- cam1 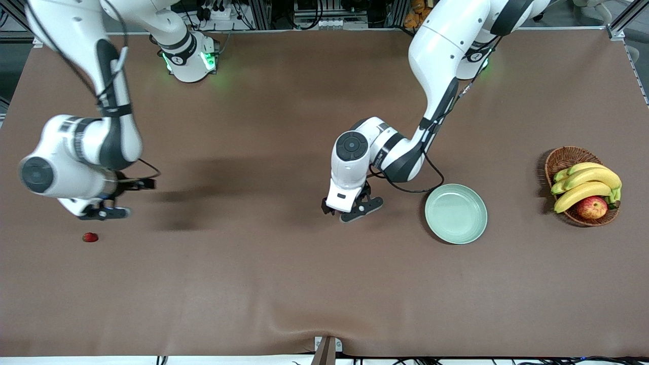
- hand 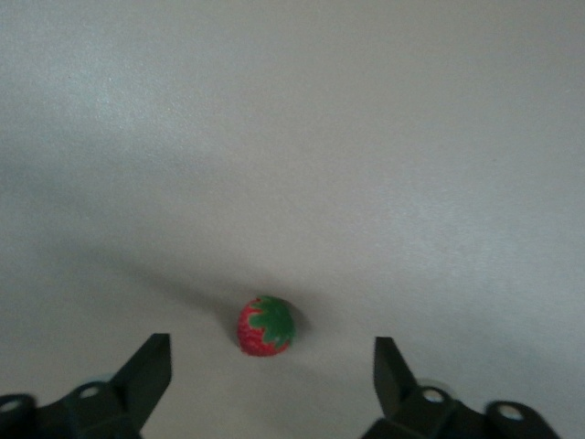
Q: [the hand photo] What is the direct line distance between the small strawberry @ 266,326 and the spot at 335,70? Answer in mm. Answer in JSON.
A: {"result_mm": 143}
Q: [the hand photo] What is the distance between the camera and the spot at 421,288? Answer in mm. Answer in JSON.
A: {"result_mm": 205}
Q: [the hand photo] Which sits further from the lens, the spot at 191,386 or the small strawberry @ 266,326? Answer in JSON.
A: {"result": "spot at 191,386"}
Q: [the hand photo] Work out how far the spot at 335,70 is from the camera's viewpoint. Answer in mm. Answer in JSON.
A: {"result_mm": 197}
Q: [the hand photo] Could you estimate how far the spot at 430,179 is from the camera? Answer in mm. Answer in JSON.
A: {"result_mm": 202}
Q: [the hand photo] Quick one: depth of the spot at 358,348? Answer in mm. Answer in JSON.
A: {"result_mm": 206}
